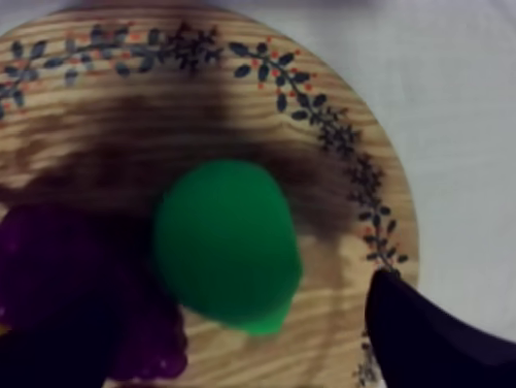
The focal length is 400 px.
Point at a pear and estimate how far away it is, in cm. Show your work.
Location: (228, 248)
Edges: (201, 314), (259, 166)
Size in pixels = √((259 − 201)² + (314 − 166)²) = 159 px
Physical size ≈ 6.0 cm
Depth = focal length × physical size ÷ size in pixels = 400 × 6.0 ÷ 159 = 15.1 cm
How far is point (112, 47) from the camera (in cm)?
15.0
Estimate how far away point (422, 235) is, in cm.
22.7
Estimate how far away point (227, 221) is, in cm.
13.8
